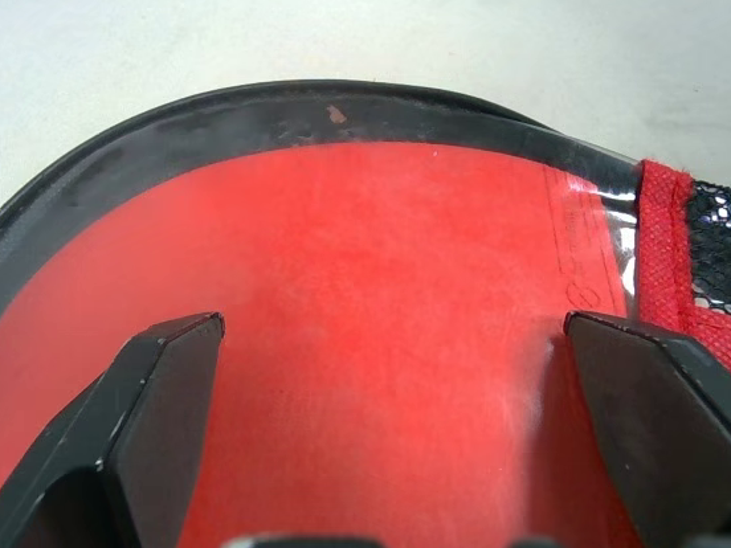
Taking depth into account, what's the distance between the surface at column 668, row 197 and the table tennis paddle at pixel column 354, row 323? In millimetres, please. It comes to 78 mm.
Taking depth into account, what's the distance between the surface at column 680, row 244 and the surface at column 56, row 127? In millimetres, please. It comes to 181 mm.
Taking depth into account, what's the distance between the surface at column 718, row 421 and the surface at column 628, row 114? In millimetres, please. It comes to 122 mm.
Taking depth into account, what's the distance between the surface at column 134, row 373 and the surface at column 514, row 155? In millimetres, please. It comes to 104 mm.
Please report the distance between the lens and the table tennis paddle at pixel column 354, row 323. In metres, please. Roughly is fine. I'd estimate 0.11 m.
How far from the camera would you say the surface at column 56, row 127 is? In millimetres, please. It's 164 mm away.
